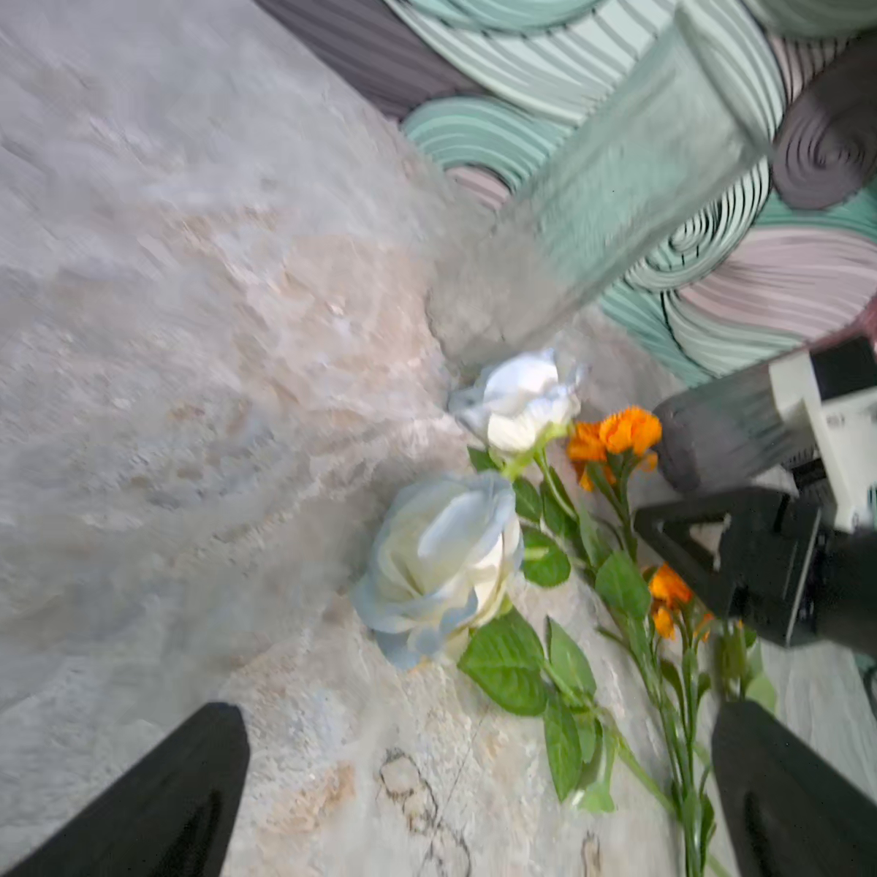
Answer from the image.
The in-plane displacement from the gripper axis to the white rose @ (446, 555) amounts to 1.3 centimetres left and 3.8 centimetres down.
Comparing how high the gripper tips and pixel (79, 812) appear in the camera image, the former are higher.
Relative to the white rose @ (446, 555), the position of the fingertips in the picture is lower.
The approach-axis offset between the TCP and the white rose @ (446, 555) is 9.6 centimetres.
